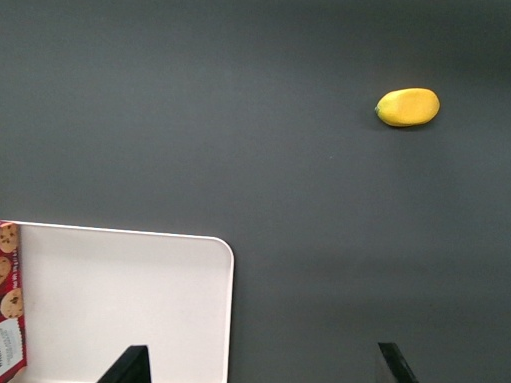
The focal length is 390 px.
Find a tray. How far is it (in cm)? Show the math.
Position in the image: (107, 290)
Edge pixels: (25, 305), (230, 320)
Apparent size = √((230 - 25)² + (320 - 305)²) = 206 px
Real size ≈ 29.8 cm
Depth = focal length × real size / apparent size = 390 × 29.8 / 206 = 56.4 cm
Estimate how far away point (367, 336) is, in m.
0.576
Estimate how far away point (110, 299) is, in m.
0.559
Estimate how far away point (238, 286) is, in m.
0.561
